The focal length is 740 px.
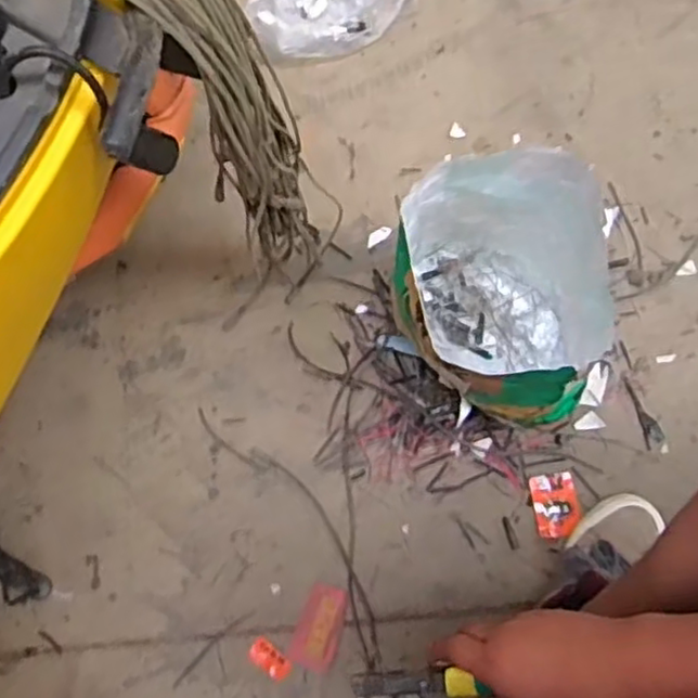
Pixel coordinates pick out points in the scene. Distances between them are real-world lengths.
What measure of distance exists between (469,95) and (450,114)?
0.04 meters

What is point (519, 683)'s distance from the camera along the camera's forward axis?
45.7cm

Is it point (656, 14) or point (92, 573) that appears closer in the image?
point (92, 573)

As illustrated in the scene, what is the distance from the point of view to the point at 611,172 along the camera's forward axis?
96.9 cm

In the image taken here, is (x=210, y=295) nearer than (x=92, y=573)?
No

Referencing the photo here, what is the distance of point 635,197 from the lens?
96.5 cm

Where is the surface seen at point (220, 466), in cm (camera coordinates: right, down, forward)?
(-15.5, 14.2, 89.8)

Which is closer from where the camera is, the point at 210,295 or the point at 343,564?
the point at 343,564

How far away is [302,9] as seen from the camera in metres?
1.06

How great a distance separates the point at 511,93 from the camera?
99.5 cm

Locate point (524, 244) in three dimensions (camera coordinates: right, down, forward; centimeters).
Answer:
(19.8, -11.8, 84.4)

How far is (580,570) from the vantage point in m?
0.75

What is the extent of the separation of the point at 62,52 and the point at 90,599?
0.65m

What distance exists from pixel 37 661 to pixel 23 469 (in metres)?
0.22

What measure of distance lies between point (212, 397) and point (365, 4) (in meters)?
0.60

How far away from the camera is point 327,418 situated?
0.90 m

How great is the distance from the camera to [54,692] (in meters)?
0.82

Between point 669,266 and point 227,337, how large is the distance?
56.4 centimetres

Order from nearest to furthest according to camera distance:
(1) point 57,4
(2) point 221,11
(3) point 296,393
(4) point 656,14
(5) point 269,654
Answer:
(1) point 57,4 < (2) point 221,11 < (5) point 269,654 < (3) point 296,393 < (4) point 656,14

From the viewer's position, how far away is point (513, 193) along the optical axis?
0.76 meters

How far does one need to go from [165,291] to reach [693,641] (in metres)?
0.73

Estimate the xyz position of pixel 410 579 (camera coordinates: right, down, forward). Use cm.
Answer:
(7.0, 26.2, 84.6)

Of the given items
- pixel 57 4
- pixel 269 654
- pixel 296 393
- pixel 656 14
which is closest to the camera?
pixel 57 4
